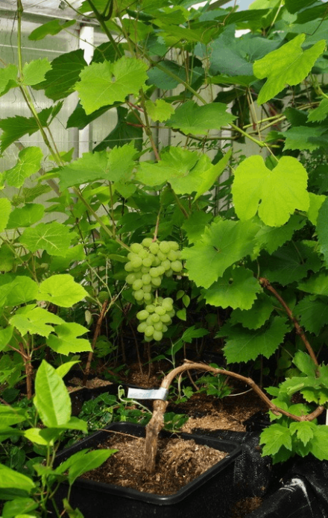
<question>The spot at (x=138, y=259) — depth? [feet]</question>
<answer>6.1 ft</answer>
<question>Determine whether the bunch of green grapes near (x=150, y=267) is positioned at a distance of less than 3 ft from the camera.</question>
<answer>no</answer>
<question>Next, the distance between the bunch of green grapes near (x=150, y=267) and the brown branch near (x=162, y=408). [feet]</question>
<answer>1.4 ft</answer>
